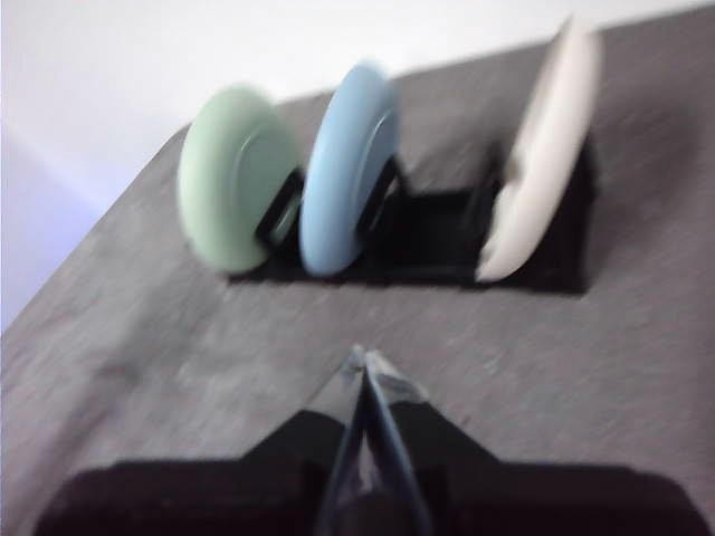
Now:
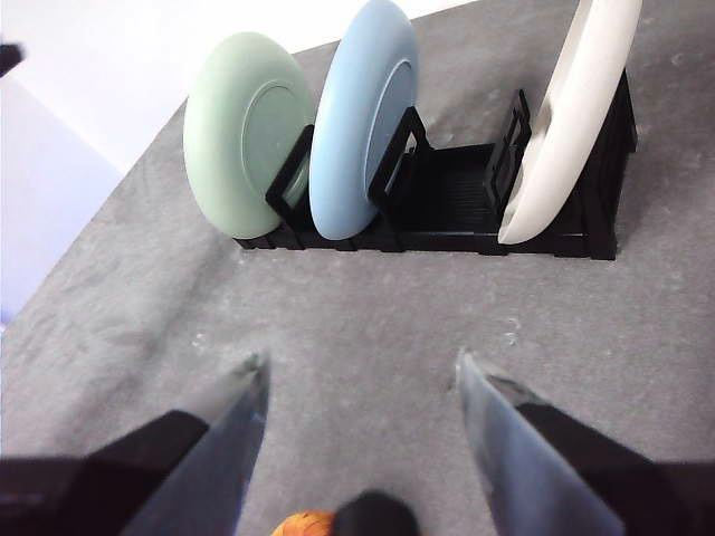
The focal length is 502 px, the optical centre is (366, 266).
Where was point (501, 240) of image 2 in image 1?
[479, 278]
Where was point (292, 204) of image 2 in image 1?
[277, 242]
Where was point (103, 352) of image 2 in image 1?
[85, 383]
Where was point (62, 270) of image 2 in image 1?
[38, 304]
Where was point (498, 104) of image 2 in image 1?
[473, 154]
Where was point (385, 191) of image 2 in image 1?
[370, 231]
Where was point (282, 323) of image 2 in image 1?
[269, 355]
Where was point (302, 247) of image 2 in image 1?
[287, 282]
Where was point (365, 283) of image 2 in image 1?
[352, 316]
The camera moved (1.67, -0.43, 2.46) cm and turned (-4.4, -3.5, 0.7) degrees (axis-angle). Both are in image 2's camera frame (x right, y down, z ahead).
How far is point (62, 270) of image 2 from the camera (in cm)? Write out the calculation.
Match in image 1: (38, 304)
Lens distortion: small
With the camera's turn undone = (38, 304) rotated by (4.4, 3.5, -0.7) degrees = (81, 268)
Parallax in x = 81 − 62 = 19 px
Pixels from centre = 81 − 366 = -285 px
Depth = (focal length × move right − pixels from centre × move ahead) / parallax = (502 × 1.67 − (-285) × 2.46) / 19 = (838.34 − (-701.1)) / 19 = 1539.44 / 19 = 81.0 cm
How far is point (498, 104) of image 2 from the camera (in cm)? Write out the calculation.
Match in image 1: (473, 154)
Lens distortion: small
With the camera's turn undone = (473, 154) rotated by (4.4, 3.5, -0.7) degrees = (506, 109)
Parallax in x = 506 − 498 = 8 px, too small to triangulate
Depth by eye ≈ 51.9 cm
